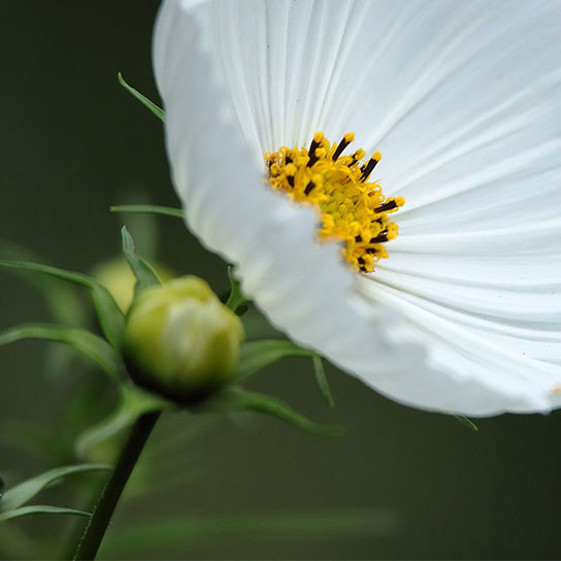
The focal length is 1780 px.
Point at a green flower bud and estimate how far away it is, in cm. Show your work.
Pixel: (182, 339)
Opposite edges: (151, 288), (211, 391)
Span in pixels = √((211 − 151)² + (391 − 288)²) = 119 px
Physical span ≈ 1.0 cm
Depth = focal length × physical span ÷ span in pixels = 1780 × 1.0 ÷ 119 = 15.0 cm
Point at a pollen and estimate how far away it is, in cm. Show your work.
Pixel: (338, 196)
Opposite edges: (286, 146), (388, 256)
Span in pixels = √((388 − 286)² + (256 − 146)²) = 150 px
Physical span ≈ 1.6 cm
Depth = focal length × physical span ÷ span in pixels = 1780 × 1.6 ÷ 150 = 19.0 cm
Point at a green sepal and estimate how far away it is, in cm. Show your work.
Pixel: (268, 408)
Opposite edges: (217, 395), (342, 432)
Span in pixels = √((342 − 217)² + (432 − 395)²) = 130 px
Physical span ≈ 1.1 cm
Depth = focal length × physical span ÷ span in pixels = 1780 × 1.1 ÷ 130 = 15.1 cm
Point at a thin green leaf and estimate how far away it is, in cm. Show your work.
Pixel: (245, 530)
Opposite edges: (103, 542), (396, 518)
Span in pixels = √((396 − 103)² + (542 − 518)²) = 294 px
Physical span ≈ 3.1 cm
Depth = focal length × physical span ÷ span in pixels = 1780 × 3.1 ÷ 294 = 18.8 cm
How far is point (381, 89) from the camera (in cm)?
20.1
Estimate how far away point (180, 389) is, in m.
0.150
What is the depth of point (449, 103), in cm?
20.3
